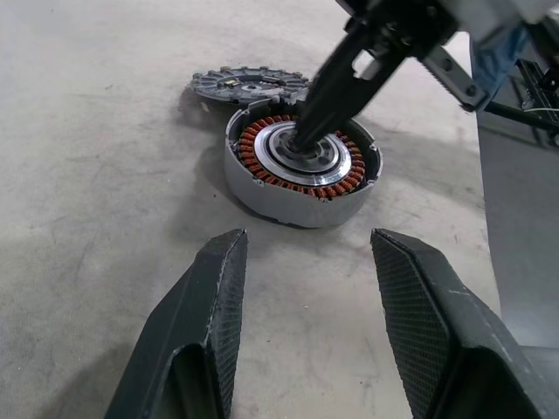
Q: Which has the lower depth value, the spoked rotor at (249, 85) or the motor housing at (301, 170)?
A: motor housing
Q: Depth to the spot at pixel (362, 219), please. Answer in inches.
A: 8.1
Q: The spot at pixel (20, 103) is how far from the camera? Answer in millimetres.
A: 225
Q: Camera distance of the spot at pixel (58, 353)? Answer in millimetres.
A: 130
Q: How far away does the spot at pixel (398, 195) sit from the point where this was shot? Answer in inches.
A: 8.9
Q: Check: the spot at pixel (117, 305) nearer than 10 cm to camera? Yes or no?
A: no
